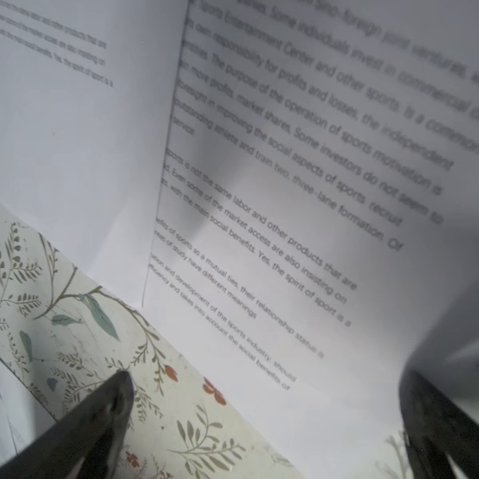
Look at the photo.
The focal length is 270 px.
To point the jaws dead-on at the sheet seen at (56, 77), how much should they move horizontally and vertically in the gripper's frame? Left: 104 millimetres and up: 93 millimetres.
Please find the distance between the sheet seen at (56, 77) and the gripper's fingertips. Roughly 167 millimetres.
